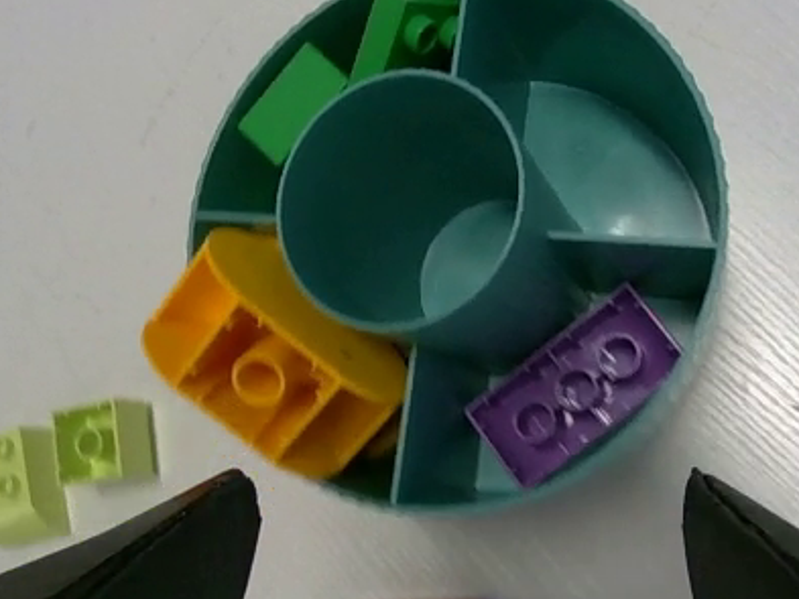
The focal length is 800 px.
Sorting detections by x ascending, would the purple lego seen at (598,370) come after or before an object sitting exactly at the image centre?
after
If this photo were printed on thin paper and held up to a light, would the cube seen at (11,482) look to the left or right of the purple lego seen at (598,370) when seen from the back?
right
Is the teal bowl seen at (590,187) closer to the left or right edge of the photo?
right
